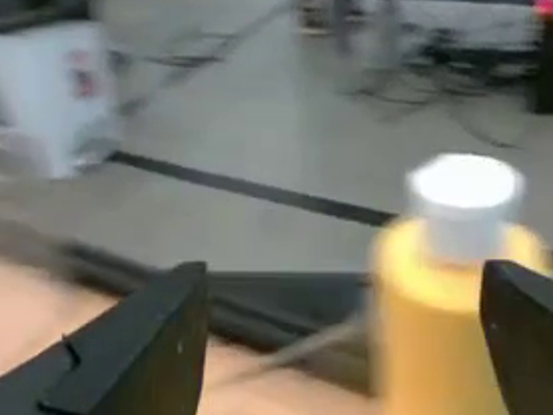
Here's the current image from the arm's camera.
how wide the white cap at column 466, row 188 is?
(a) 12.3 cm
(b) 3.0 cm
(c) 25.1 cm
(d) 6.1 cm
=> b
